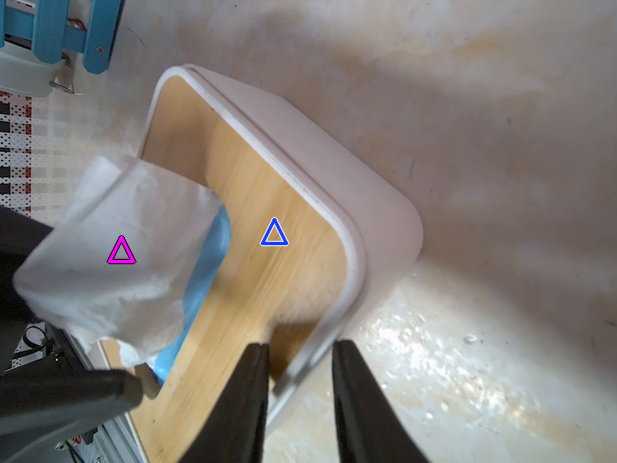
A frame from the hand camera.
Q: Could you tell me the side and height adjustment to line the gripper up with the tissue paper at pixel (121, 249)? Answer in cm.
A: Left: 6.1 centimeters; up: 2.9 centimeters
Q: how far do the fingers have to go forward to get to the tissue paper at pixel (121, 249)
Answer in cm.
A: 1.8 centimeters
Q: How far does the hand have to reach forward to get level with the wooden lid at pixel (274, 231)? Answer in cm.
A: 1.9 centimeters
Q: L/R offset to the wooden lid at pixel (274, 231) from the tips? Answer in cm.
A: Left: 0.8 centimeters
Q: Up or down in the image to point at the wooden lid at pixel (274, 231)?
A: Up
